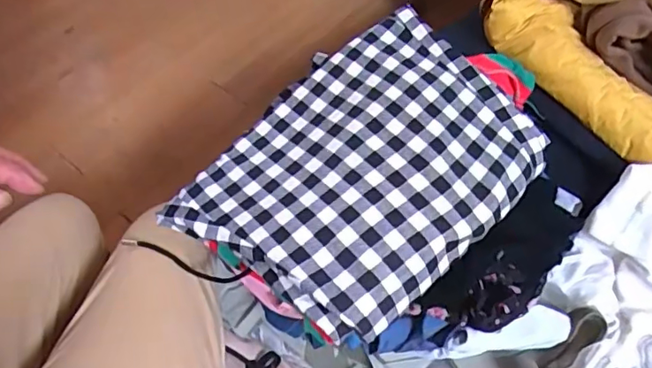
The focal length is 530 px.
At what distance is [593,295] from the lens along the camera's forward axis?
1.860ft

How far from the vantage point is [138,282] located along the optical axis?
52.2cm

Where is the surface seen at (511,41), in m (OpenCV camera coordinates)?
(0.217, -0.168, 0.615)

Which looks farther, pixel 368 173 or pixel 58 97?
pixel 58 97

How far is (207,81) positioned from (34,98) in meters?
0.51

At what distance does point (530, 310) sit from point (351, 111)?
0.838 feet

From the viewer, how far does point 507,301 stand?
49.3 cm

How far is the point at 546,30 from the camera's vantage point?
59.0cm

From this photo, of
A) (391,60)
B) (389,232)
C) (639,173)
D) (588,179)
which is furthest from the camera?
(588,179)

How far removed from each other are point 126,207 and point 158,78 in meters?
0.41

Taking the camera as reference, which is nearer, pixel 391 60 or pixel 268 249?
pixel 268 249

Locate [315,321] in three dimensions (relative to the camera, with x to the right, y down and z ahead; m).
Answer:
(-0.008, 0.100, 0.396)

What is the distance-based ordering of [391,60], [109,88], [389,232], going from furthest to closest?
[109,88] > [391,60] > [389,232]

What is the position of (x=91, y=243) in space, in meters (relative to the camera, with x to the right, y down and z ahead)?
(-0.287, 0.072, 0.650)

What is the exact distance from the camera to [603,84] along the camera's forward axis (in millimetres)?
576

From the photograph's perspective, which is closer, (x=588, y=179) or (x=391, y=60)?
(x=391, y=60)

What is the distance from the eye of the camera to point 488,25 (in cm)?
61.1

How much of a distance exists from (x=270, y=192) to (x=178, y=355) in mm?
161

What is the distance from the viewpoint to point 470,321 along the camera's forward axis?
1.624 ft

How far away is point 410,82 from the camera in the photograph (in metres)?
0.48

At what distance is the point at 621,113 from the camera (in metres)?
0.56

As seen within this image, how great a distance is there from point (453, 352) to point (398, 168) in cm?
19.0

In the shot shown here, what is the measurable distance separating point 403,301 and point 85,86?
125.6cm
